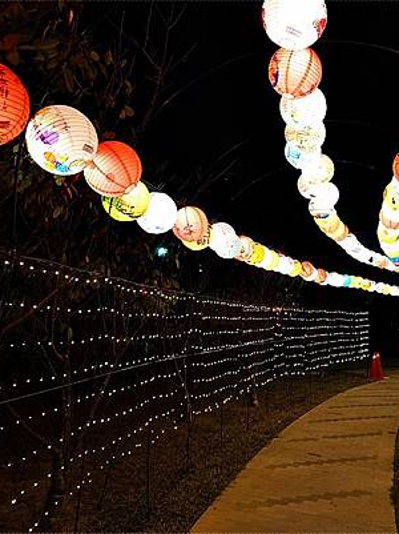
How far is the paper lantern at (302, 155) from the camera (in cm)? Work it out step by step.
Endpoints: (284, 149), (320, 155)
True size ≈ 38.0 cm
Size in pixels = √((320 − 284)² + (155 − 149)²) = 36 px
Focal length ≈ 570 px
Distance = focal length × true size ÷ size in pixels = 570 × 38.0 ÷ 36 = 601.7 cm
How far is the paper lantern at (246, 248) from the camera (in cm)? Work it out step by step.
Endpoints: (247, 236), (243, 261)
True size ≈ 35.2 cm
Size in pixels = √((247 − 243)² + (261 − 236)²) = 25 px
Distance = focal length × true size ÷ size in pixels = 570 × 35.2 ÷ 25 = 802.6 cm
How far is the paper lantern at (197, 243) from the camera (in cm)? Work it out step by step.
Endpoints: (181, 241), (209, 230)
True size ≈ 33.3 cm
Size in pixels = √((209 − 181)² + (241 − 230)²) = 30 px
Distance = focal length × true size ÷ size in pixels = 570 × 33.3 ÷ 30 = 632.7 cm
